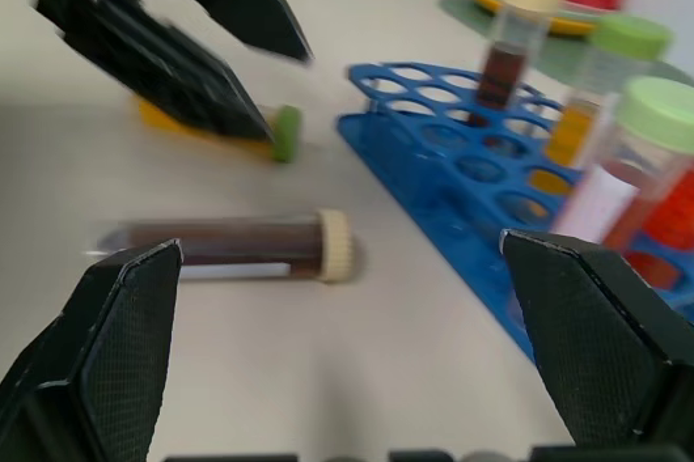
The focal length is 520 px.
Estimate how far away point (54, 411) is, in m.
0.06
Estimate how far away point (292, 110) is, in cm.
32.0
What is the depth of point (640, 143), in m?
0.17
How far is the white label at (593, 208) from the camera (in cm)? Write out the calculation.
Actual size ≈ 1.8 cm
Endpoints: (572, 194), (614, 223)
Size in the image = √((614 − 572)² + (223 − 194)²) = 51 px
Depth = focal length × actual size / size in the image = 520 × 1.8 / 51 = 18.4 cm
